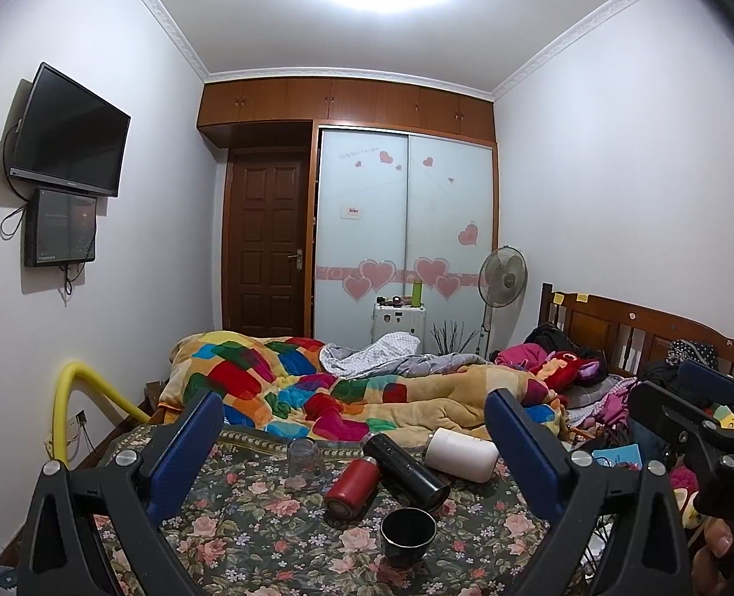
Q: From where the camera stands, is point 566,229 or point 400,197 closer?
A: Point 566,229
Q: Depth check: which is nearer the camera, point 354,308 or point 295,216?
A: Point 354,308
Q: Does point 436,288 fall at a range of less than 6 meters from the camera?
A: Yep
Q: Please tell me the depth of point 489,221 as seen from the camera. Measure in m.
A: 2.44 meters
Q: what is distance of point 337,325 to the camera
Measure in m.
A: 2.42 meters
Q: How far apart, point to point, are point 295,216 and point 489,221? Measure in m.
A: 1.75 meters
